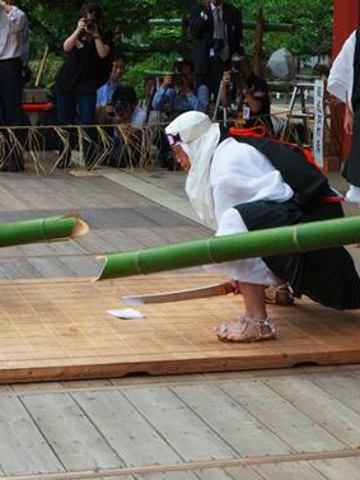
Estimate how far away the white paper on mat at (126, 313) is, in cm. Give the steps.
Edges: (107, 313), (144, 313)
Actual span: about 16.2 cm
Span in the image = 144 - 107 = 37 px
Focal length: about 1370 px
Depth = focal length * actual span / span in the image = 1370 * 16.2 / 37 = 599.8 cm
